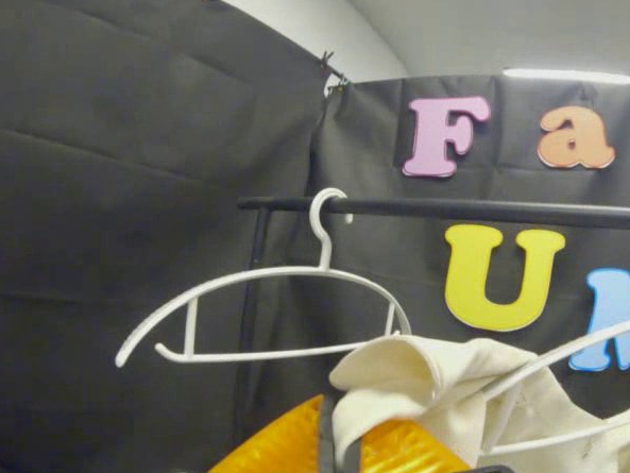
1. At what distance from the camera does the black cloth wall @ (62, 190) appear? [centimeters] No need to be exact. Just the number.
67
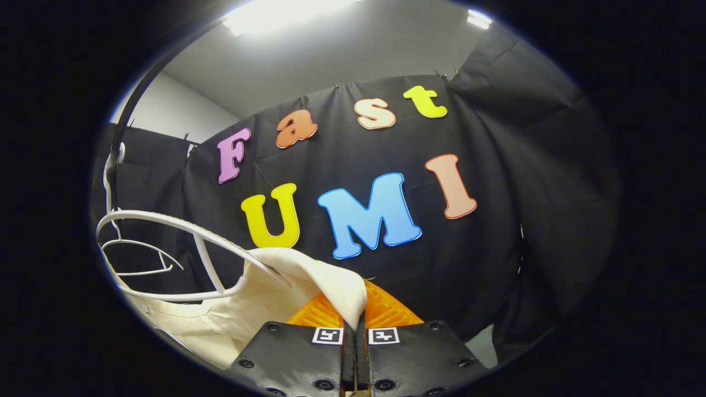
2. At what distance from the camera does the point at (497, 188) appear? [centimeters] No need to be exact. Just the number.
59
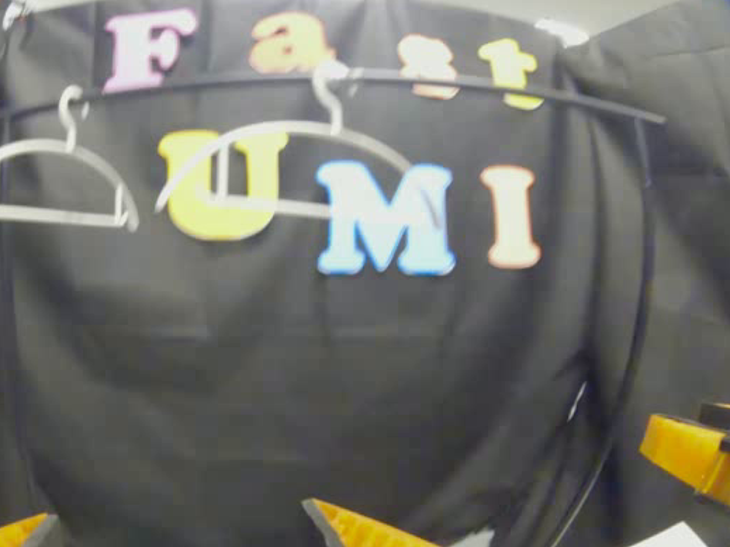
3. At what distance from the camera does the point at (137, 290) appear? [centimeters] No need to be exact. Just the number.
100
